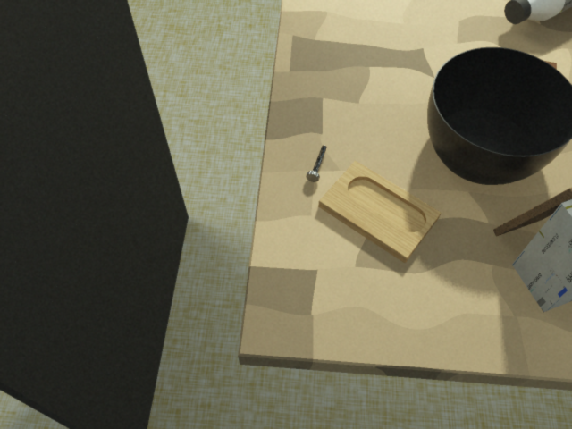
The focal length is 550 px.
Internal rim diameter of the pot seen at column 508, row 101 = 14.2cm
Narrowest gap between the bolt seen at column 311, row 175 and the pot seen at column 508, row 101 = 10.8cm
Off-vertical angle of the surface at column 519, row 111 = 27°
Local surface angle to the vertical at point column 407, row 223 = 90°
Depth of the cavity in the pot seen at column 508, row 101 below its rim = 7.4cm
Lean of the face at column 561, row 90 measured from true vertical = 2°
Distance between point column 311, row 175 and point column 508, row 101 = 24.4cm
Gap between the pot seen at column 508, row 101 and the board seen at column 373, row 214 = 4.7cm
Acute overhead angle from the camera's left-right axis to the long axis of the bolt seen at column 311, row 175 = 71°
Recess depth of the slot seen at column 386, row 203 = 0.6cm
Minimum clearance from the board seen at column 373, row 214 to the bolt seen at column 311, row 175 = 1.7cm
